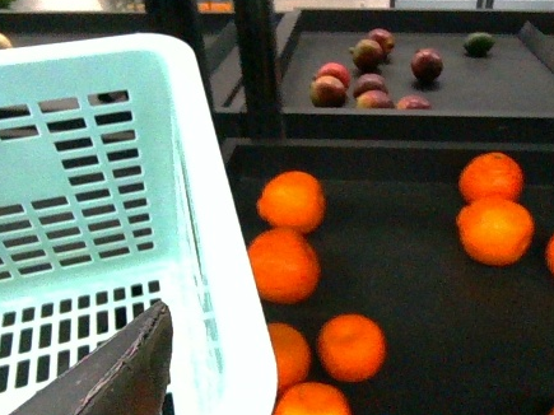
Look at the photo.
Is the basket near (x=57, y=154) to the gripper's left or to its right? Tell me briefly. The basket near (x=57, y=154)? left.
Project the fingertip-to-basket near (x=57, y=154) vector onto the approach axis: how long is it? (in cm) Tell me briefly. I'd say 23.8 cm.
